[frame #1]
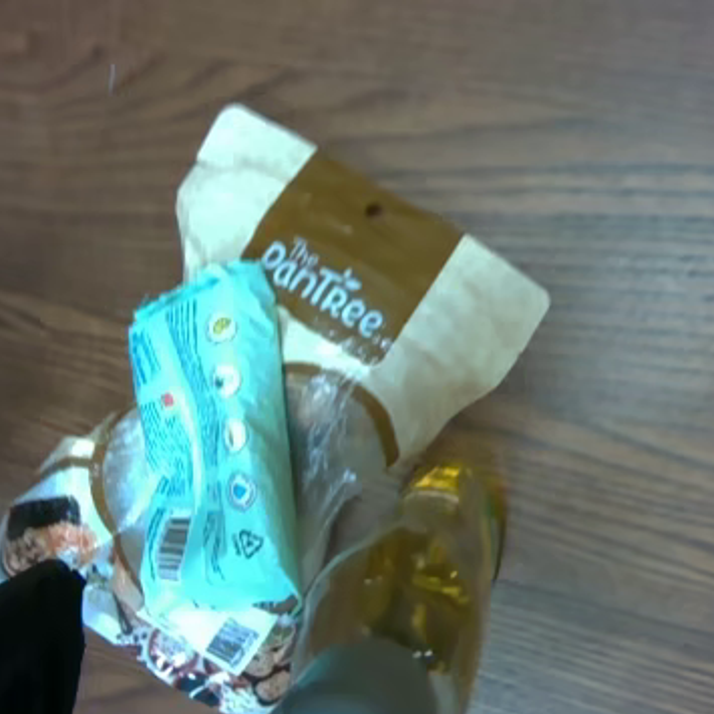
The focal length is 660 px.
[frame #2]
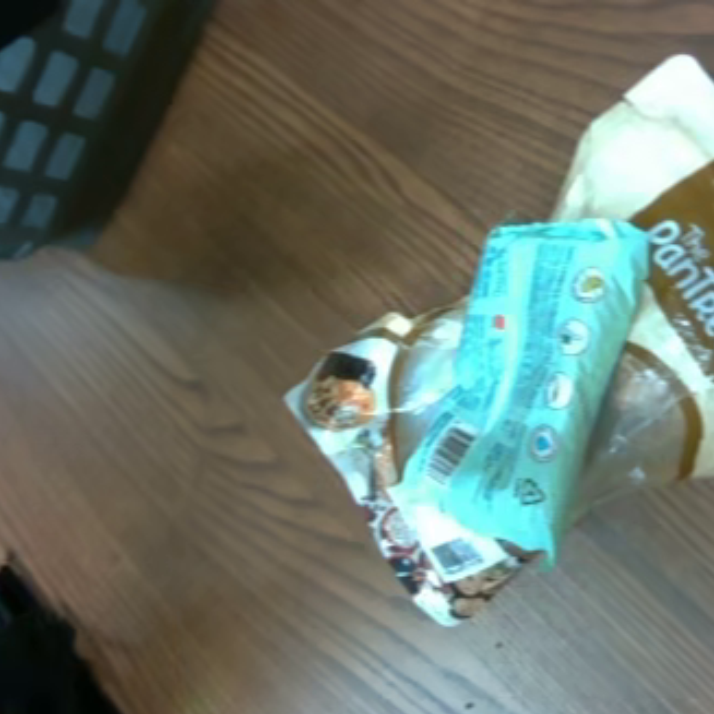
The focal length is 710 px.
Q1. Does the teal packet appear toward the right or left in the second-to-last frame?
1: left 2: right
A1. 1

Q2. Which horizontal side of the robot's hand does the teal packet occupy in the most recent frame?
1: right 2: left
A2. 1

